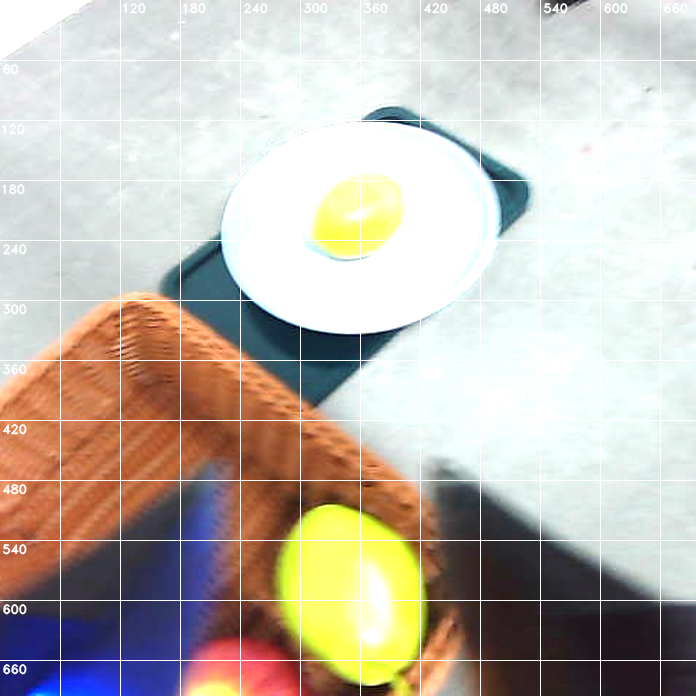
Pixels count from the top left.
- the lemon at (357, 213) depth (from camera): 0.461 m
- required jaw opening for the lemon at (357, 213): 0.058 m
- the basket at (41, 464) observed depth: 0.431 m
